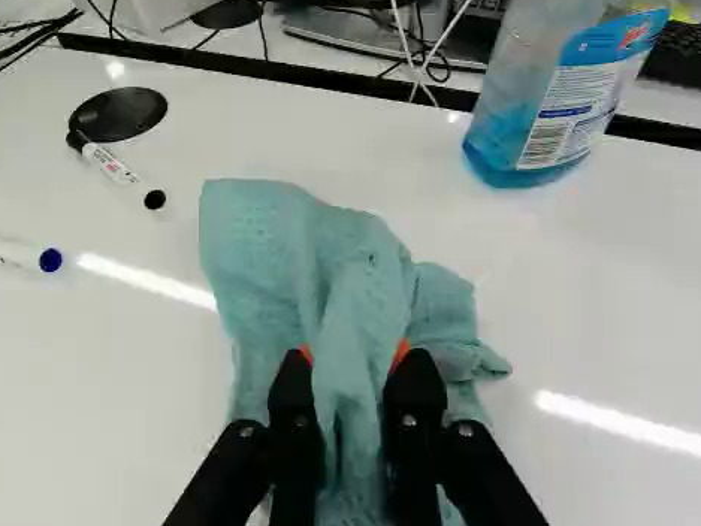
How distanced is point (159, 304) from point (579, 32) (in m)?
0.292

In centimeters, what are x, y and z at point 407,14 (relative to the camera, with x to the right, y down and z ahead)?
(5.9, -25.8, 38.1)

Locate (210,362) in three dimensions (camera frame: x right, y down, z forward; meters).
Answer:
(-0.081, 0.058, 0.204)

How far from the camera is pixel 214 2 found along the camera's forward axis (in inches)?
18.33

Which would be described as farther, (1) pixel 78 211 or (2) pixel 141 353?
(1) pixel 78 211

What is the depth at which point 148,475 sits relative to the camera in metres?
0.170

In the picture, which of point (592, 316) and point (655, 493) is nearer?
point (655, 493)

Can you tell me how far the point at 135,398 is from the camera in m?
0.192

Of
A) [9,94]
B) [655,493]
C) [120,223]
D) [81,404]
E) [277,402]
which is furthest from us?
[9,94]

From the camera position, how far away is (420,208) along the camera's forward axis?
0.275 metres

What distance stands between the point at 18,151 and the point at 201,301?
25.0cm

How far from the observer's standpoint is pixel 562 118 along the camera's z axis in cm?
23.7

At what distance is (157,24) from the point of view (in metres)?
0.427

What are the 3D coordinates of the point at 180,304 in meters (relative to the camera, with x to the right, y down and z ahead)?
(-0.109, 0.027, 0.227)

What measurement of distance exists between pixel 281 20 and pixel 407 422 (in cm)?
49.0

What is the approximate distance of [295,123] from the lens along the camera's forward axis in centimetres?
33.9

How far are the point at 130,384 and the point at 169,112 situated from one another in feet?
0.872

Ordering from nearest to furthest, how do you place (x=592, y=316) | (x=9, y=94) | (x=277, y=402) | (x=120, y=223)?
1. (x=277, y=402)
2. (x=592, y=316)
3. (x=120, y=223)
4. (x=9, y=94)

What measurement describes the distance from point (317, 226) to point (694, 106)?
42.1 centimetres

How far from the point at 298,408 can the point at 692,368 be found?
0.232 metres

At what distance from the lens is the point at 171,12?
0.433 metres

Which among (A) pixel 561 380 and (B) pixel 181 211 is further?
(B) pixel 181 211

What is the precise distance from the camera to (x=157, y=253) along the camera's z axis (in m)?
0.250
